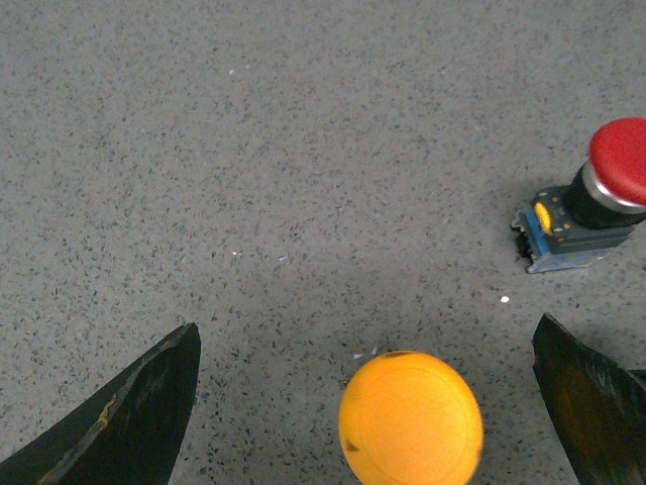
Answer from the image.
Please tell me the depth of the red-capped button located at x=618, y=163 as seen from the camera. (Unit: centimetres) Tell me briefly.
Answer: Close to 14.1 cm.
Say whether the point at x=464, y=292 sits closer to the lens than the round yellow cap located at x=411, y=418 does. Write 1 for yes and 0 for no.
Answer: 0
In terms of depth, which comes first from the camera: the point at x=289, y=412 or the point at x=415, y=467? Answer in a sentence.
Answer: That would be the point at x=415, y=467.
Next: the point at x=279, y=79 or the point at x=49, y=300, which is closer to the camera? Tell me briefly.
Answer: the point at x=49, y=300
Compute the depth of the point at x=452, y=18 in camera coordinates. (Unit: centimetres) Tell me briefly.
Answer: Estimated at 28.7 cm.
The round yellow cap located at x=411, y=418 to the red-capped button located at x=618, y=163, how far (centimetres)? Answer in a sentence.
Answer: I'd say 11.7 cm.
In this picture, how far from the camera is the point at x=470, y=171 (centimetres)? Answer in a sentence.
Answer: It's 22.7 cm away.
